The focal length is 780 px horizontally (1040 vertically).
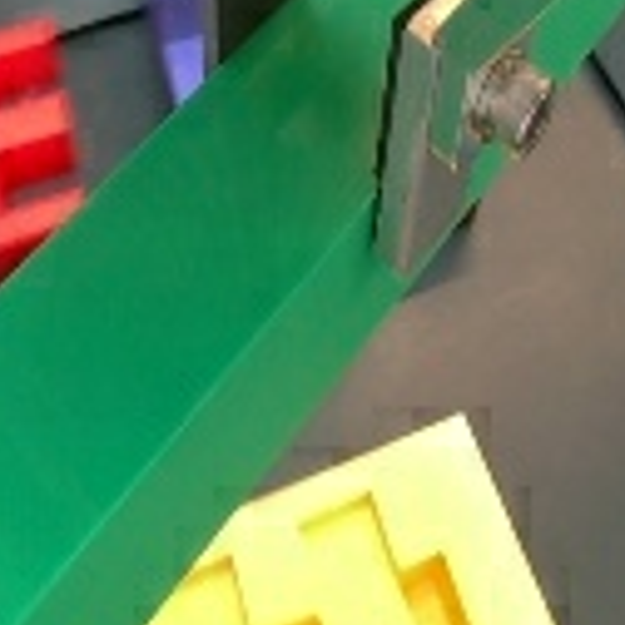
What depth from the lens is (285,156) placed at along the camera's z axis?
154 mm

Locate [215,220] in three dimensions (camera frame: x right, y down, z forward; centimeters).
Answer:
(-1.8, -1.3, 14.7)

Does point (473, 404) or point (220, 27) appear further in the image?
point (473, 404)

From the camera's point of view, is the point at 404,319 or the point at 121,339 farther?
the point at 404,319

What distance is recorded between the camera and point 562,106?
0.59 meters

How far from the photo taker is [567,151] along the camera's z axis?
0.57 meters

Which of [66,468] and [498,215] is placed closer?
[66,468]

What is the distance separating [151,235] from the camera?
0.473 ft

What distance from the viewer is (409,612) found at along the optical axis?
0.39 meters

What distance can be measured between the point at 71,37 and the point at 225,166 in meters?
0.50

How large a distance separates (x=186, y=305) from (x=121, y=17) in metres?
0.52

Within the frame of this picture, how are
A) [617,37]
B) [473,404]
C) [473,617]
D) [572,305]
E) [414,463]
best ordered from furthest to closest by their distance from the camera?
1. [617,37]
2. [572,305]
3. [473,404]
4. [414,463]
5. [473,617]

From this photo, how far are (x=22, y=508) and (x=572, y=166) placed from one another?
511 mm

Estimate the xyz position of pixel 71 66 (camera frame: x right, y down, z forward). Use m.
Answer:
(-0.185, -0.142, 0.586)

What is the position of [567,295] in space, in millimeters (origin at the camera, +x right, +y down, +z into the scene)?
(166, -9, 513)

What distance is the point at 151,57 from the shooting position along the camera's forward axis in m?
0.59

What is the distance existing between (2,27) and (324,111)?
50.7 cm

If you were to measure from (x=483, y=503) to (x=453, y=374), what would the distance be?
10.4cm

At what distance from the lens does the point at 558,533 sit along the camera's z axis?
0.44 metres

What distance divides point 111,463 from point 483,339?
0.39m

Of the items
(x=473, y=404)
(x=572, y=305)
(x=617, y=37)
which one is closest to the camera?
(x=473, y=404)

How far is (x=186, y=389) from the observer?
0.13 metres

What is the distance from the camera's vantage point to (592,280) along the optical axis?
1.706ft
